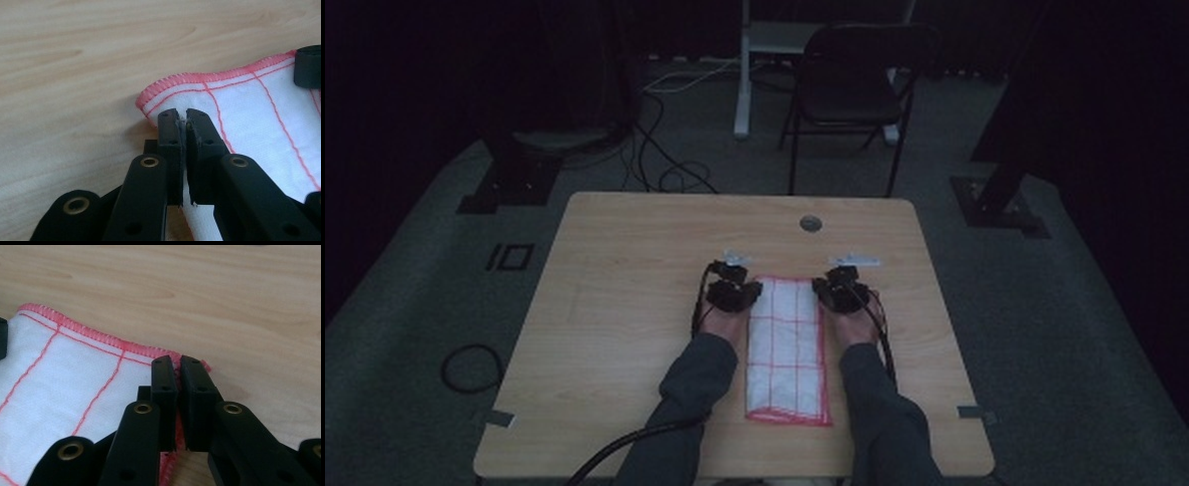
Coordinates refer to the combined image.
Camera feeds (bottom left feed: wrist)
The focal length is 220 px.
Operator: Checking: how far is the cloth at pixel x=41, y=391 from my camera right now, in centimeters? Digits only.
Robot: 11.8
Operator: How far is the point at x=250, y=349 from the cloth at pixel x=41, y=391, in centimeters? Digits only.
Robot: 12.6
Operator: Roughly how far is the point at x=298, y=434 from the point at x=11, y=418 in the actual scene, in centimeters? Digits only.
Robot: 14.5
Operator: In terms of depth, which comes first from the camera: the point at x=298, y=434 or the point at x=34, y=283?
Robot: point at x=298, y=434
